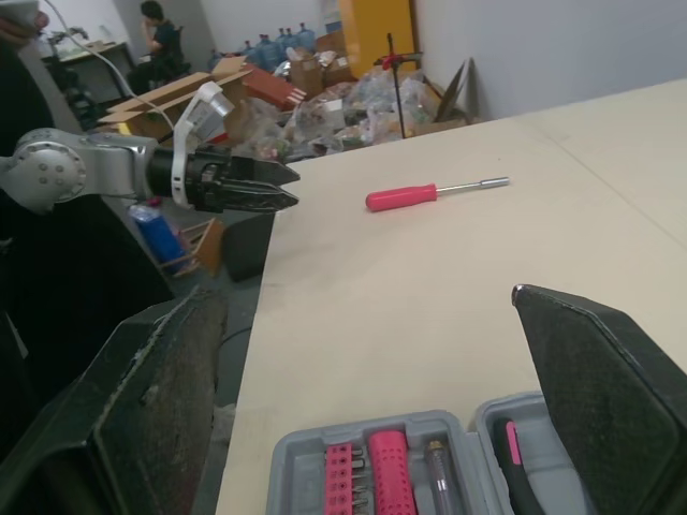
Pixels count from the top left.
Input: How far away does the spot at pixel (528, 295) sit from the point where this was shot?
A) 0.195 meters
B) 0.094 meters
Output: B) 0.094 meters
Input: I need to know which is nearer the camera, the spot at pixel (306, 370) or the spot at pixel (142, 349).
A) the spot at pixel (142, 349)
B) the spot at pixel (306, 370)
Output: A) the spot at pixel (142, 349)
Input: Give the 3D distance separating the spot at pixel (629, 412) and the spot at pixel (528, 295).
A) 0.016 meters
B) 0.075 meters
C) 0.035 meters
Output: C) 0.035 meters
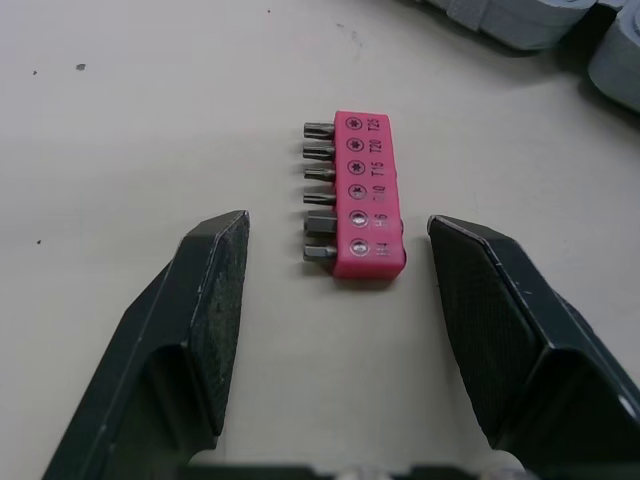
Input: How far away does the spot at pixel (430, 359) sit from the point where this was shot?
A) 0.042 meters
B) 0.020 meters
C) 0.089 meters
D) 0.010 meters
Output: C) 0.089 meters
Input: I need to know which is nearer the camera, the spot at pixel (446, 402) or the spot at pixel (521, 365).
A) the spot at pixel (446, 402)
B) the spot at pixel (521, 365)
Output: B) the spot at pixel (521, 365)
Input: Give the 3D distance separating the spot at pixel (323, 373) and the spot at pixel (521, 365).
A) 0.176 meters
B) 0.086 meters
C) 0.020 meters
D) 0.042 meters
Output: D) 0.042 meters
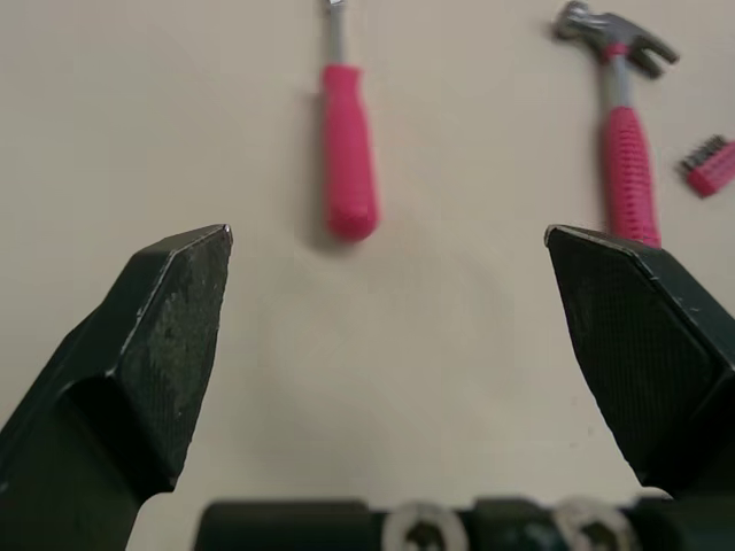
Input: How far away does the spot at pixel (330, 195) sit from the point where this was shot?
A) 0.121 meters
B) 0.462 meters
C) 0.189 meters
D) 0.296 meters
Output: C) 0.189 meters
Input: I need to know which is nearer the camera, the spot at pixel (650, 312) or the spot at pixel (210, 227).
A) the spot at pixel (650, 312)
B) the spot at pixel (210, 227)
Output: A) the spot at pixel (650, 312)
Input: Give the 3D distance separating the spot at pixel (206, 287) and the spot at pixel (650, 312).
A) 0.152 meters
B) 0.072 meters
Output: B) 0.072 meters
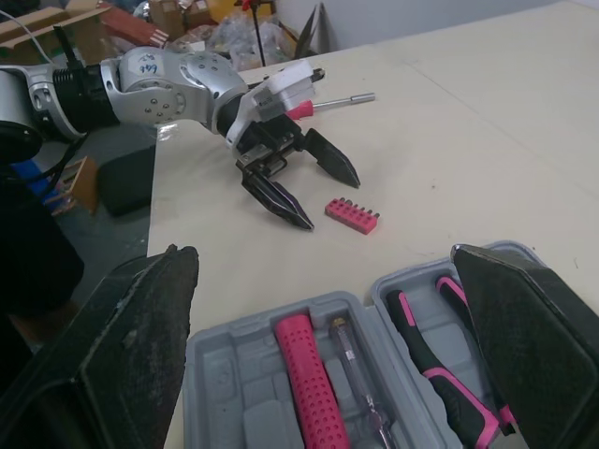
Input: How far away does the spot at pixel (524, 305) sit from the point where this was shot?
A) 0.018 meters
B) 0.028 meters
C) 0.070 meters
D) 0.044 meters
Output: C) 0.070 meters
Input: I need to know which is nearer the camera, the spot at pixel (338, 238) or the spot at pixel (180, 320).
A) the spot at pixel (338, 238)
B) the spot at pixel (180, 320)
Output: B) the spot at pixel (180, 320)
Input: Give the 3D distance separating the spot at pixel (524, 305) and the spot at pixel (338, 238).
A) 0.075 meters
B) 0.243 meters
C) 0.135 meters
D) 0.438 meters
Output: B) 0.243 meters
